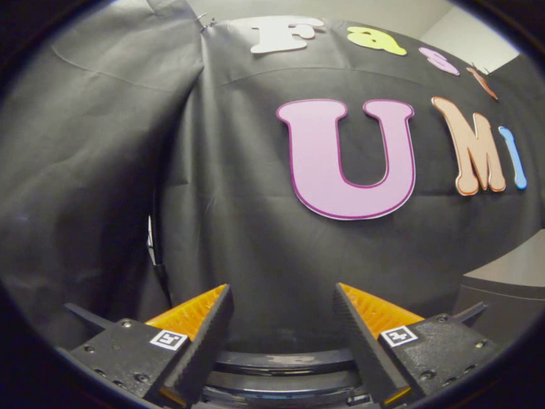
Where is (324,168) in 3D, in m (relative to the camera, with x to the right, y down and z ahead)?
(0.080, -0.064, 0.308)

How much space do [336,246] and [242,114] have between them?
31.5cm

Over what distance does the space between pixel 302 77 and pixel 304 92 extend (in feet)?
0.166

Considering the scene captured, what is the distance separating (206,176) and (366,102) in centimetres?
33.3

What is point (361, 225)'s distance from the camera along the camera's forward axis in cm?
29.2

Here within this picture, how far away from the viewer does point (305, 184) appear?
1.014 ft

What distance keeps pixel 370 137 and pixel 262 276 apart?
323 millimetres

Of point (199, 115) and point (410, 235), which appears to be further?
point (199, 115)

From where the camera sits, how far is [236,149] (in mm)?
342

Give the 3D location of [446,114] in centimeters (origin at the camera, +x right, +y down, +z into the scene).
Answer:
(37.0, -22.8, 28.2)

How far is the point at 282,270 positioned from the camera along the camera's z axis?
304 mm

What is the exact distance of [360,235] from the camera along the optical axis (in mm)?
290

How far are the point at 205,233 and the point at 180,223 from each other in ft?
0.168

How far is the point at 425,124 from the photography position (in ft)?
0.971

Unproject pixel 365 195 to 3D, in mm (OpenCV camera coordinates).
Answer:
(142, -16, 294)

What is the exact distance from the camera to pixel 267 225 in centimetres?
31.3

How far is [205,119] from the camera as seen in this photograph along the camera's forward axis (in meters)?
0.364

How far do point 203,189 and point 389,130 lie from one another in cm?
35.0

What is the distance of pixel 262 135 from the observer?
0.338m
